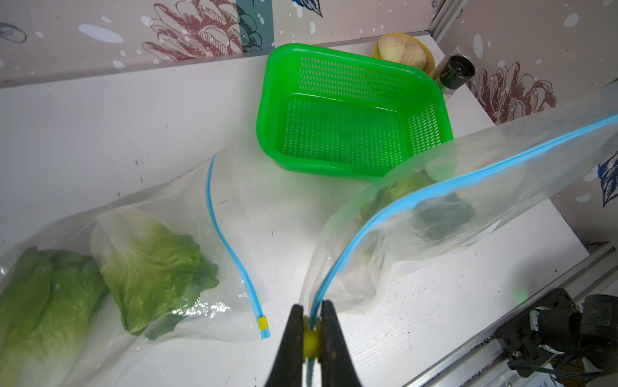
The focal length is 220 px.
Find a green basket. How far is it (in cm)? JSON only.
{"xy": [352, 112], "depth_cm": 53.4}
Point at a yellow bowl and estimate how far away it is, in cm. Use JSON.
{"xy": [430, 66], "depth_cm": 56.0}
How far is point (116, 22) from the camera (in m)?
0.437
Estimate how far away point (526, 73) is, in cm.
57.8
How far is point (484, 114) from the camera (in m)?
0.615
